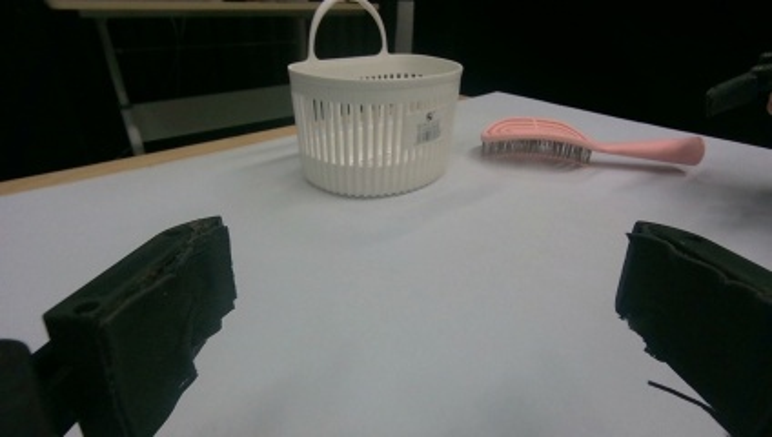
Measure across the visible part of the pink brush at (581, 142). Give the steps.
True size ≈ 22.6 cm
Opposite edges: (483, 133), (702, 154)
Apparent size = √((702 - 483)² + (154 - 133)²) = 220 px
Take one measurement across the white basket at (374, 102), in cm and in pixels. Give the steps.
True size ≈ 14.0 cm
Opposite edges: (292, 88), (454, 113)
Apparent size = √((454 - 292)² + (113 - 88)²) = 164 px
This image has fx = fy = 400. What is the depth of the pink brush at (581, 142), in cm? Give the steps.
Distance = focal length · true size / apparent size = 400 · 22.6 / 220 = 41.1 cm
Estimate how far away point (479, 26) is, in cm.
133.3
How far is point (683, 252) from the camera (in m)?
0.077
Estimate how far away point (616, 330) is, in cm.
21.6
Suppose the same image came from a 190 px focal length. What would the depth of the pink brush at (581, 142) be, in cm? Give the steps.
Distance = focal length · true size / apparent size = 190 · 22.6 / 220 = 19.5 cm
